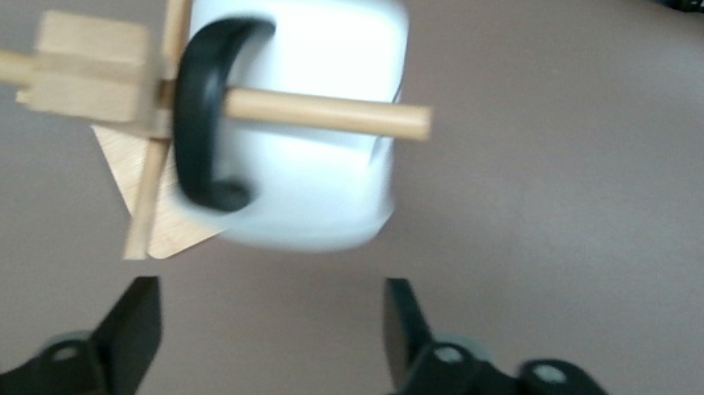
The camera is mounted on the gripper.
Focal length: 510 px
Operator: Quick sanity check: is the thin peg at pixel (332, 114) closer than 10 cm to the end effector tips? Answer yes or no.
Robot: yes
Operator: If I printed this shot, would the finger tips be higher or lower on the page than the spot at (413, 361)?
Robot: higher
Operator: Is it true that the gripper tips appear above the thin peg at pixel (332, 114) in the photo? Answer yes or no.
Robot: no
